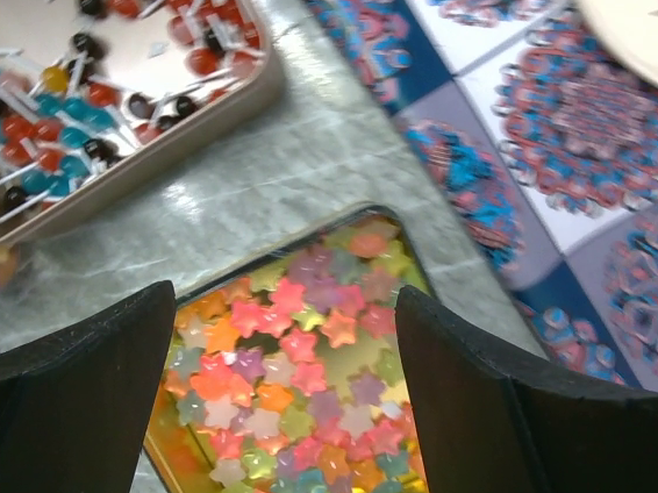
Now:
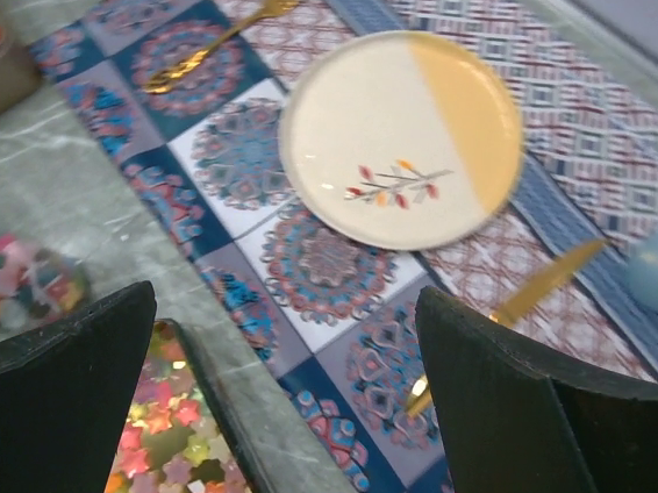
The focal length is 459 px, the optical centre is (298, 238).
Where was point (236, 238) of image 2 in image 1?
[457, 75]
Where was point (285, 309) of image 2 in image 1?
[526, 190]
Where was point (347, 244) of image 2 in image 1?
[632, 93]
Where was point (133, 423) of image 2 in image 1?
[306, 333]
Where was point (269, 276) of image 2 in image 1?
[505, 137]
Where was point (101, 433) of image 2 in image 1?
on the gripper
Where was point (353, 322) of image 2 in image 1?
[624, 214]
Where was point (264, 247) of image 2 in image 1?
[500, 90]
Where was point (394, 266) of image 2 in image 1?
out of view
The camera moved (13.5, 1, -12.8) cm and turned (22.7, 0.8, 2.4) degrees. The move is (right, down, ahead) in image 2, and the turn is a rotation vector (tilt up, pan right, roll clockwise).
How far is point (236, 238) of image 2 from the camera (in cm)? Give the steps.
In image 1: (457, 75)
Lens distortion: small
Without the rotation = (457, 75) rotated by (-22.7, -0.8, -2.4) degrees = (438, 258)
Disparity in x = 438 - 236 = 202 px
Pixels from centre = 438 - 298 = 140 px
Depth = (focal length · move right - pixels from centre · move ahead) / disparity = (459 · 13.5 - 140 · (-12.8)) / 202 = (6196.5 - (-1792)) / 202 = 7988.5 / 202 = 39.5 cm
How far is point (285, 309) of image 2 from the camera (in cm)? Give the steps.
In image 1: (526, 190)
Lens distortion: small
Without the rotation = (526, 190) rotated by (-22.7, -0.8, -2.4) degrees = (527, 366)
Disparity in x = 527 - 285 = 242 px
Pixels from centre = 527 - 298 = 229 px
Depth = (focal length · move right - pixels from centre · move ahead) / disparity = (459 · 13.5 - 229 · (-12.8)) / 242 = (6196.5 - (-2931.2)) / 242 = 9127.7 / 242 = 37.7 cm
